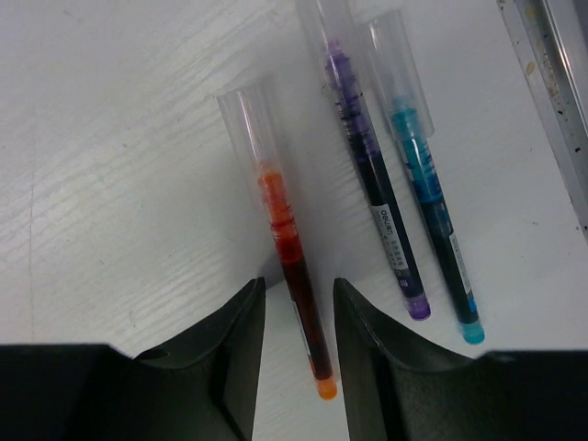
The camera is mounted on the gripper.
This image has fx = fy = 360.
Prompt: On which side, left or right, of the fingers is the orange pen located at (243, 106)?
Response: left

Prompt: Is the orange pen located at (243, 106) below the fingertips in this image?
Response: no

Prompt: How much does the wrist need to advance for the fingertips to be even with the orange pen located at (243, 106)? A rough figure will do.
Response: 3 centimetres

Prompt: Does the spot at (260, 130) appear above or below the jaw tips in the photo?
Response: above

